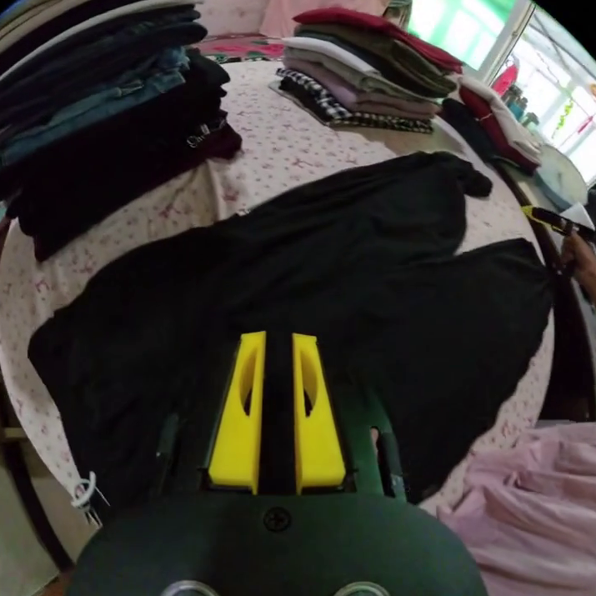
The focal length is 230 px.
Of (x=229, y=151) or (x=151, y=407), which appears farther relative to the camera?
(x=229, y=151)

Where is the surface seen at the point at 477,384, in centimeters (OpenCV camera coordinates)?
(27.5, 11.7, 27.9)

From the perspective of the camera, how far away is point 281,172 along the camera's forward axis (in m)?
0.38

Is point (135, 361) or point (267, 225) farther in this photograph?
point (267, 225)

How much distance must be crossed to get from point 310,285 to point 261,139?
341 mm

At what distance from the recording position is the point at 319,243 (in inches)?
12.32

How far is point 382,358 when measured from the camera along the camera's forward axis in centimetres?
26.9

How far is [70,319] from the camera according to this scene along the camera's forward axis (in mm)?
201

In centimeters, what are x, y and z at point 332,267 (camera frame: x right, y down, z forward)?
(4.4, -4.0, 30.2)

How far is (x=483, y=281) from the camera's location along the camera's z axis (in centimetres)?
35.5

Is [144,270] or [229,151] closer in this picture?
[144,270]

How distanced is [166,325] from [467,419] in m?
0.42

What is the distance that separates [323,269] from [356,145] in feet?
1.15

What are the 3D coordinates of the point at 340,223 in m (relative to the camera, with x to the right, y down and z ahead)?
(0.062, -0.110, 0.337)

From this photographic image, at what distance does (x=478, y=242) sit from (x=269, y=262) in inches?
17.28

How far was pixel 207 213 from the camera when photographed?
0.33 m

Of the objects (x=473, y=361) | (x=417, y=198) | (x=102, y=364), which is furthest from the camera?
(x=417, y=198)

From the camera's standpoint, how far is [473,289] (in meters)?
0.34

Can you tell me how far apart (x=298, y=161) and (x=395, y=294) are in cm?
29.2

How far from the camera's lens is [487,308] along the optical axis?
333 mm

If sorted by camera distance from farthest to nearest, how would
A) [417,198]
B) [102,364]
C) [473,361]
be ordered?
[417,198], [473,361], [102,364]

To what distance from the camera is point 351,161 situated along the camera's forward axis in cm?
42.5

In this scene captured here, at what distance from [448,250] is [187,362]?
438 mm
